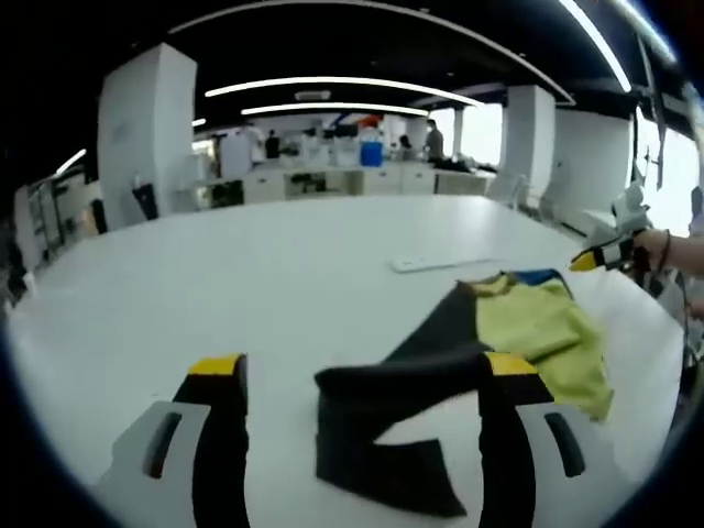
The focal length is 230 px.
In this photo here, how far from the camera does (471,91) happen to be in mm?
4001

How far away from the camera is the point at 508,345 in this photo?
0.20m

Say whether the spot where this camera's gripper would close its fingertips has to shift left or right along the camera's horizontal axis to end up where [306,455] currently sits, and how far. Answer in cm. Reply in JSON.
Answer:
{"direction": "left", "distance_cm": 4.3}

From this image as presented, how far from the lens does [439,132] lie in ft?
13.58

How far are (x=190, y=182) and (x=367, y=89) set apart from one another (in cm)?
520.6

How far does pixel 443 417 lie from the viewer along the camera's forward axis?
17.3cm

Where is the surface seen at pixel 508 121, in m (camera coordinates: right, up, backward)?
(2.914, 2.698, -3.322)

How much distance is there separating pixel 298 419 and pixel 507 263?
492 mm

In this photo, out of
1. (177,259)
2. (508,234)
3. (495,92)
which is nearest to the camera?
(177,259)

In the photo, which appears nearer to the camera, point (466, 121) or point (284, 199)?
point (284, 199)

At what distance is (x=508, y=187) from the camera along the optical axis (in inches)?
84.08

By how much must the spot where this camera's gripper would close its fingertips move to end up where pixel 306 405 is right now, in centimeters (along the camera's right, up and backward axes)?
(-4.9, -9.0, -6.4)

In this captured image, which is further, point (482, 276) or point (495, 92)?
point (495, 92)

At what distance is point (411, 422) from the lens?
172 millimetres

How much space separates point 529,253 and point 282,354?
1.980 feet

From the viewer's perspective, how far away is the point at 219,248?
1.642 ft

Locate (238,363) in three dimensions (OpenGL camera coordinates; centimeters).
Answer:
(-5.2, -4.4, -8.2)

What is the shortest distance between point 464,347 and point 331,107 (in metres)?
6.94

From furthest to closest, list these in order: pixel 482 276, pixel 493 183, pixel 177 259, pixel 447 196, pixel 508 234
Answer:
pixel 493 183 > pixel 447 196 > pixel 508 234 > pixel 177 259 > pixel 482 276

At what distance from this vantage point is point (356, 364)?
23.7 centimetres

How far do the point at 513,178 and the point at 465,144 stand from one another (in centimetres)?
376.8

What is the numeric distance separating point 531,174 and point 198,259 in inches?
181.56

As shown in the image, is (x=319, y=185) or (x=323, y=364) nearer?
(x=323, y=364)

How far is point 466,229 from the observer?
2.091 feet

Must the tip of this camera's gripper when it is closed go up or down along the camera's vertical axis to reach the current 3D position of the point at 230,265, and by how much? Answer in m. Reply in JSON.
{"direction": "up", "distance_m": 0.037}

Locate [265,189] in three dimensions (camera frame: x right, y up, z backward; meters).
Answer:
(-0.892, 0.650, -2.009)

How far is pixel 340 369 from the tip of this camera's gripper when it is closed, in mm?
72
